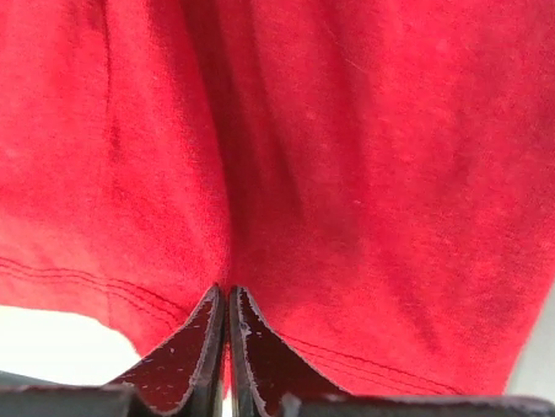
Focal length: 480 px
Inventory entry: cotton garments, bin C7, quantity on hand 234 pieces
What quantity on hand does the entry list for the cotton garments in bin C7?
234 pieces
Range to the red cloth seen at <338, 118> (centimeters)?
13.8 centimetres
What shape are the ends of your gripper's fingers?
They taper to narrow points that meet side by side.
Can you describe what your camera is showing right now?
The dark tips of my gripper are at a fold near the hem of a red fabric item that fills most of the view, with a pale surface showing at the edges.
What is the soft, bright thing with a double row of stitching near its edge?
Cloth
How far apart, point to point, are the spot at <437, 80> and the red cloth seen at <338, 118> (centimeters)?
2.7 centimetres
